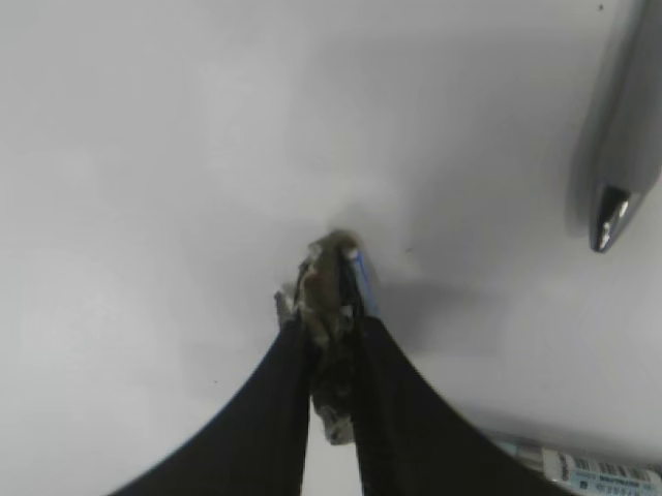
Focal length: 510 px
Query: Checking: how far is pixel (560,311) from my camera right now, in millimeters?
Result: approx. 123 mm
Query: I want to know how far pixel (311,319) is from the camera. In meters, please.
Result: approx. 0.111 m
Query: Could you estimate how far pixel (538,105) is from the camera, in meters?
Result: approx. 0.101 m
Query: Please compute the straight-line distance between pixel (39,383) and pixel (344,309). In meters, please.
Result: approx. 0.106 m
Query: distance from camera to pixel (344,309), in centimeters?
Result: approx. 11.4 cm
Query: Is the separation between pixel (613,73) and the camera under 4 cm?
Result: no
